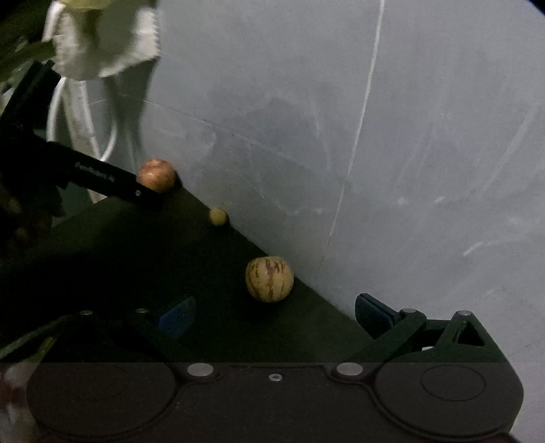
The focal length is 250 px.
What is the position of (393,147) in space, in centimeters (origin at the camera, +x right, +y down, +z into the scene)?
(8.2, -6.0, 15.5)

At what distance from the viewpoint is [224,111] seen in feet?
0.84

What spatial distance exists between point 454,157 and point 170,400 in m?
0.18

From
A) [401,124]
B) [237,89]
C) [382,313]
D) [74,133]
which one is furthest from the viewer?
[74,133]

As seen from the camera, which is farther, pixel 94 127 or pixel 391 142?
pixel 94 127

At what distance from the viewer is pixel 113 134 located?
46.8 centimetres

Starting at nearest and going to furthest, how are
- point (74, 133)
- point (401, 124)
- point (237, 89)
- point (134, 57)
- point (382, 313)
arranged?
point (382, 313) < point (401, 124) < point (237, 89) < point (134, 57) < point (74, 133)

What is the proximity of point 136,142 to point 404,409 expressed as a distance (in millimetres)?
634

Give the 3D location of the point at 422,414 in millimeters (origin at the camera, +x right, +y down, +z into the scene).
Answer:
(29, 36, 35)

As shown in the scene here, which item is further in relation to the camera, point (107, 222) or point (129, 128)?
point (129, 128)

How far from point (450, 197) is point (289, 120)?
144 mm

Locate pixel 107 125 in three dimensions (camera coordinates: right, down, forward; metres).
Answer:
(-0.422, -0.274, 0.501)

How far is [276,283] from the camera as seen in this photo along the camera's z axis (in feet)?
0.82

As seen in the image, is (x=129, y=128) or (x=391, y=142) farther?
(x=129, y=128)

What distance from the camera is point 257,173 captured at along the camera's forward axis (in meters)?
0.27

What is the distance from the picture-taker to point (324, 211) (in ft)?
0.75

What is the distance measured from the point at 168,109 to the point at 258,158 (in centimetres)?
20.5

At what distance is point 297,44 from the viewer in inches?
6.23

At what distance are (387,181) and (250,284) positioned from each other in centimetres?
16.6

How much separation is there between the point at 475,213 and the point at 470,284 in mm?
60

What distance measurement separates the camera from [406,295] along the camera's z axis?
204mm

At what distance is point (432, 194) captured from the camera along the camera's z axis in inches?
5.92

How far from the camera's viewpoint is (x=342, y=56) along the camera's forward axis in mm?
143
